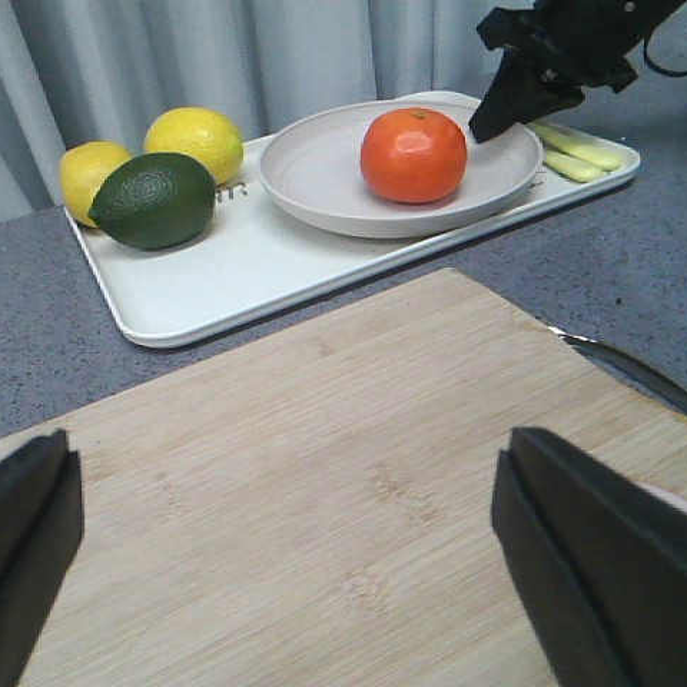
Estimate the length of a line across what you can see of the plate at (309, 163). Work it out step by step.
Actual span ≈ 19.7 cm
Edges: (259, 175), (541, 163)
Span in pixels = √((541 − 259)² + (175 − 163)²) = 282 px
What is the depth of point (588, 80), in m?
0.467
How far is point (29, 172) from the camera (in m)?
0.594
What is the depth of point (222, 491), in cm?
28.0
